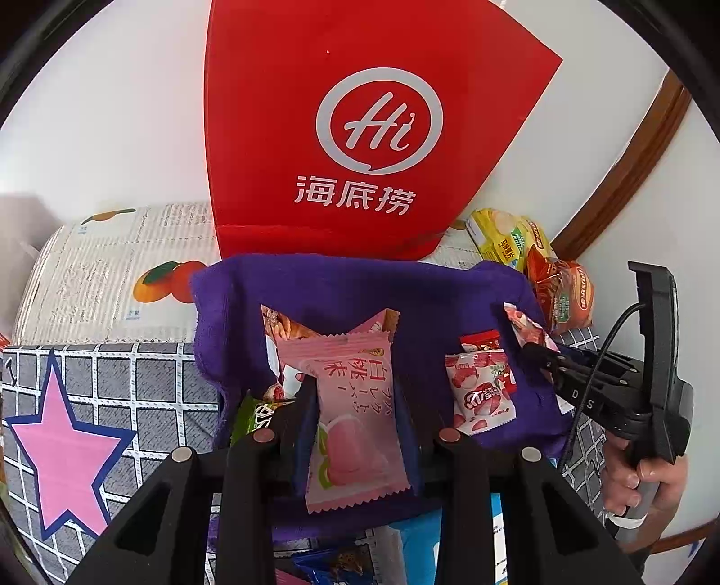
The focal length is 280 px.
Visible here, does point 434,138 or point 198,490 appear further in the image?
point 434,138

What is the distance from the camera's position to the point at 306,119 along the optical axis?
138 millimetres

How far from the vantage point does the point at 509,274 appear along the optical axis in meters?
0.301

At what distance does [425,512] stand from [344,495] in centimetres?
8.6

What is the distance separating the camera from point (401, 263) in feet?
0.834

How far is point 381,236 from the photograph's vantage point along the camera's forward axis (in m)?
0.249

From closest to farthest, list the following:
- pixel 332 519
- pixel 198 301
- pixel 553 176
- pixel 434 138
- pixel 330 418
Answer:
pixel 330 418 → pixel 332 519 → pixel 434 138 → pixel 198 301 → pixel 553 176

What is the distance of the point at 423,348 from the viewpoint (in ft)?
0.820

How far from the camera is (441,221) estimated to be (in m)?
0.244

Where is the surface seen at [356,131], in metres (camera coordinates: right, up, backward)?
(0.001, 0.116, -0.151)

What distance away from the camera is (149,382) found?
16.6 cm

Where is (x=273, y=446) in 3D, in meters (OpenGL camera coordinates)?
(-0.024, -0.040, -0.072)

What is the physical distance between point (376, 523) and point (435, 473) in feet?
0.376

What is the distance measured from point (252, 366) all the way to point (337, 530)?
130 millimetres

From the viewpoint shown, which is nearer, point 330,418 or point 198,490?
point 198,490

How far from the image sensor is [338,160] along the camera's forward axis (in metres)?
0.171

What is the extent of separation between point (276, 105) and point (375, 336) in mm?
144
